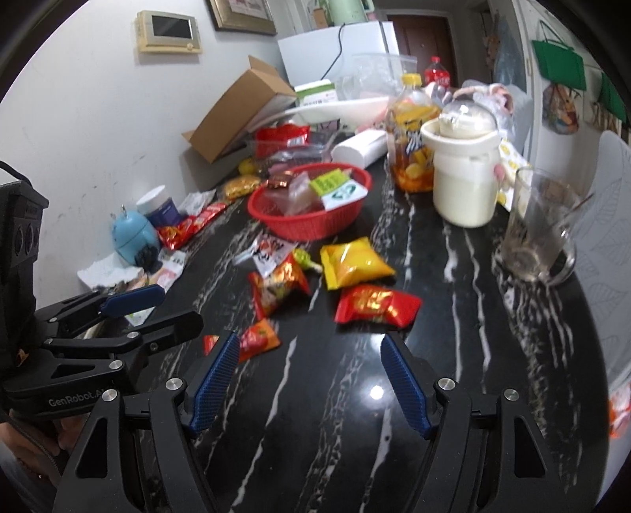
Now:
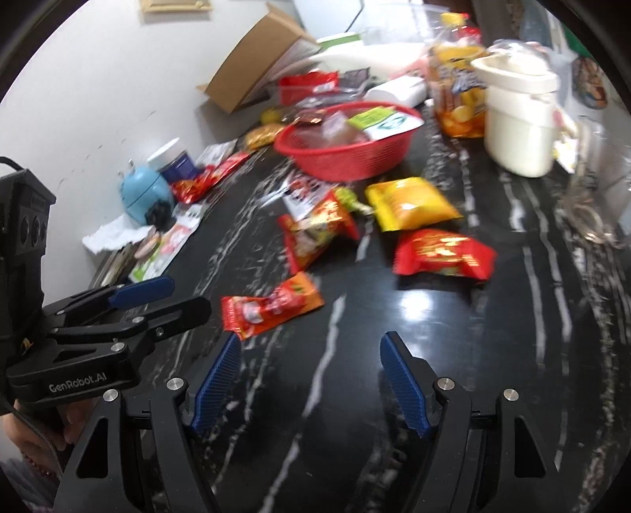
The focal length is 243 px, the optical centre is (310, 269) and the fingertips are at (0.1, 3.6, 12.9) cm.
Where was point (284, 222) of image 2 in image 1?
[253, 278]
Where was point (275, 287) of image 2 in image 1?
[245, 330]
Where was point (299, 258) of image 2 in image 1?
[263, 308]
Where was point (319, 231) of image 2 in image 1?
[278, 288]
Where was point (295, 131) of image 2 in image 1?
[266, 193]
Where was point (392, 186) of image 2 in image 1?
[338, 250]
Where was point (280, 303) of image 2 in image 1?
[248, 342]
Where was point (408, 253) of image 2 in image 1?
[346, 306]
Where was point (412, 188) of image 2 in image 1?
[353, 252]
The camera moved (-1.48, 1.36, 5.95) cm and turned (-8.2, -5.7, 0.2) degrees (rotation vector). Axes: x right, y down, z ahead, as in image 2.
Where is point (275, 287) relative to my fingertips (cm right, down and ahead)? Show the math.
Match in image 1: (245, 330)
Lens distortion: small
Corrected for the turn = (245, 330) rotated by (8.2, 5.7, -0.2) degrees = (272, 293)
Disparity in y = 293 - 287 = 6 px, too small to triangulate
Depth ≈ 20.6 cm
Right of the camera = (x - centre x) × depth / focal length = (275 - 310) × 20.6 / 243 = -3.0 cm
Down from the camera = (y - centre y) × depth / focal length = (287 - 269) × 20.6 / 243 = 1.5 cm
Offset = (right, down, depth) - fingertips = (-3.0, 1.5, 20.6) - (0.1, 3.6, 12.9) = (-3.1, -2.1, 7.7) cm
Between the fingers? no
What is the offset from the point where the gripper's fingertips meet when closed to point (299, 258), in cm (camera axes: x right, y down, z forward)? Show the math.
Match in image 1: (263, 308)
Lens distortion: small
Corrected for the turn = (263, 308) rotated by (8.2, 5.7, -0.2) degrees = (288, 273)
Disparity in y = 273 - 258 = 15 px
Pixels from centre = 273 - 269 = 4 px
Depth = (focal length × move down - pixels from centre × move ahead) / disparity = (243 × 1.36 - 4 × 5.95) / 15 = (330.48 - 23.8) / 15 = 306.68 / 15 = 20.4 cm
Right of the camera = (x - centre x) × depth / focal length = (299 - 310) × 20.4 / 243 = -0.9 cm
Down from the camera = (y - centre y) × depth / focal length = (258 - 269) × 20.4 / 243 = -0.9 cm
Offset = (right, down, depth) - fingertips = (-0.9, -0.9, 20.4) - (0.1, 3.6, 12.9) = (-1.0, -4.5, 7.5) cm
Between the fingers? no
